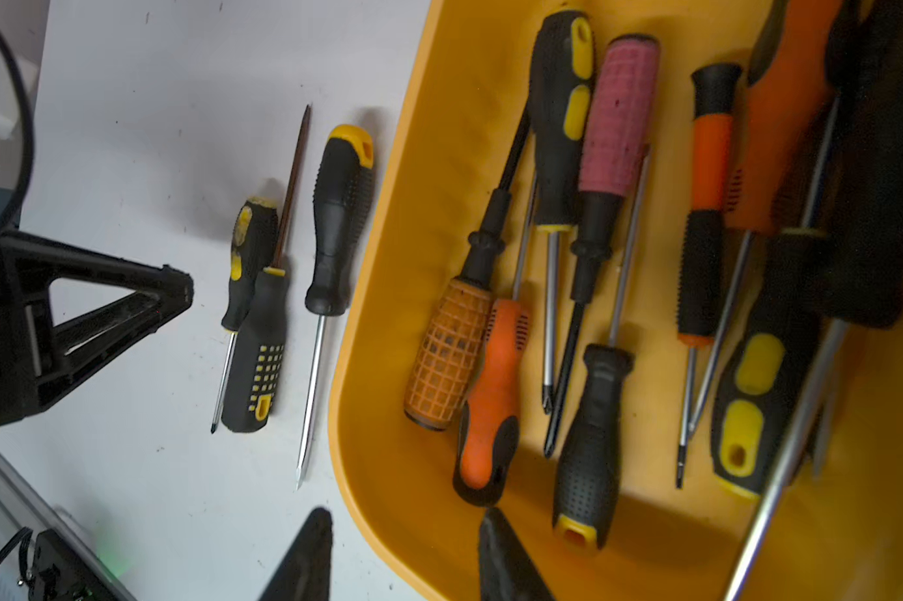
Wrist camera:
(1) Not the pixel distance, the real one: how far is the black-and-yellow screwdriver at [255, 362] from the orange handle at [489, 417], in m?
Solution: About 0.140 m
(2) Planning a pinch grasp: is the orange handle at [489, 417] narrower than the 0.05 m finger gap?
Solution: Yep
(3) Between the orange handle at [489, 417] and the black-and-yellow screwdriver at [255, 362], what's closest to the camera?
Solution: The orange handle
